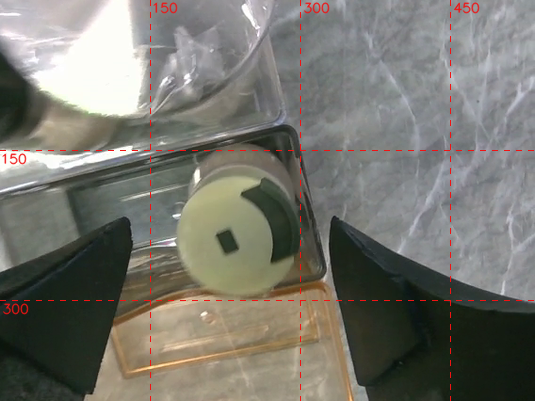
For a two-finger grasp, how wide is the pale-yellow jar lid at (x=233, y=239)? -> 4.6cm
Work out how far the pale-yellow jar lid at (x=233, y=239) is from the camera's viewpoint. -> 13.9cm
